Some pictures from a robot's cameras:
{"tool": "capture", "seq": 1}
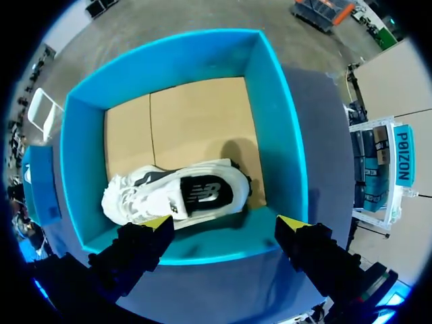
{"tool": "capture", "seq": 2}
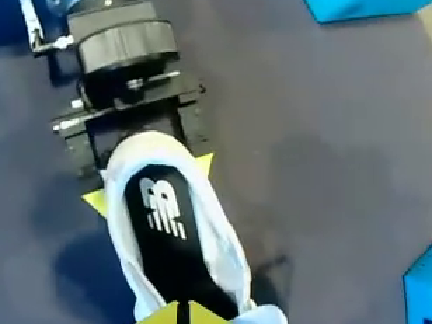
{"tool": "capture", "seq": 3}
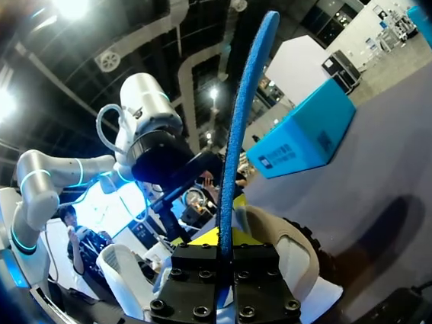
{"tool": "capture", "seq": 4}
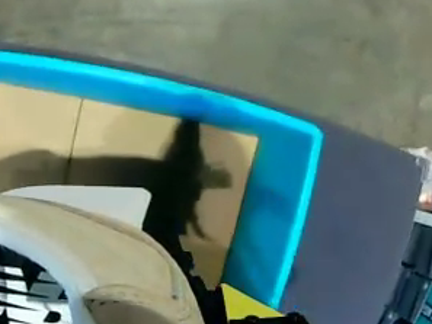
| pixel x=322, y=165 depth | 40.0 centimetres |
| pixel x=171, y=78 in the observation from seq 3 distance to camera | 577.5 centimetres |
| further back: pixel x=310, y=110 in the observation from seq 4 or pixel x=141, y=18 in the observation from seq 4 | pixel x=310, y=110 in the observation from seq 4 |
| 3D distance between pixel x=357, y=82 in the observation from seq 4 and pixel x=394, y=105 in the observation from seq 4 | 27.3 centimetres |
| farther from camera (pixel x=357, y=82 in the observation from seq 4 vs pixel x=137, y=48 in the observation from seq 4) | pixel x=357, y=82 in the observation from seq 4 |
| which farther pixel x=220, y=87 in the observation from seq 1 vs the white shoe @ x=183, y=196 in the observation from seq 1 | pixel x=220, y=87 in the observation from seq 1 |
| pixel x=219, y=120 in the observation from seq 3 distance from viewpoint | 788.5 centimetres |
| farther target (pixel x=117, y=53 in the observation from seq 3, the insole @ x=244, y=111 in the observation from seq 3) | pixel x=117, y=53 in the observation from seq 3 |
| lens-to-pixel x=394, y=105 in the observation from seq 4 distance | 136.3 centimetres |
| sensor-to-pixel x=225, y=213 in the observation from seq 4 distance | 36.9 centimetres |
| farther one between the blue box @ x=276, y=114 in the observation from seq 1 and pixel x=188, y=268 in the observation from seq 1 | pixel x=188, y=268 in the observation from seq 1 |
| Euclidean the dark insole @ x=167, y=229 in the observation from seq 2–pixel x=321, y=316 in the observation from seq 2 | 25.2 centimetres |
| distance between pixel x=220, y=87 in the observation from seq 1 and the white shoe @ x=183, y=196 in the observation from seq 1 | 22.9 centimetres |
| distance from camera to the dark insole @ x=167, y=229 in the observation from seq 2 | 25.4 centimetres |
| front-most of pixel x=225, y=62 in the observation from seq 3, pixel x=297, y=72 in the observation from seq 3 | pixel x=297, y=72 in the observation from seq 3 |
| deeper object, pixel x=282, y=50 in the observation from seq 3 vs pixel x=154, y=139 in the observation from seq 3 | pixel x=282, y=50 in the observation from seq 3 |
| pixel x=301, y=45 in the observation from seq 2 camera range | 36.0 centimetres |
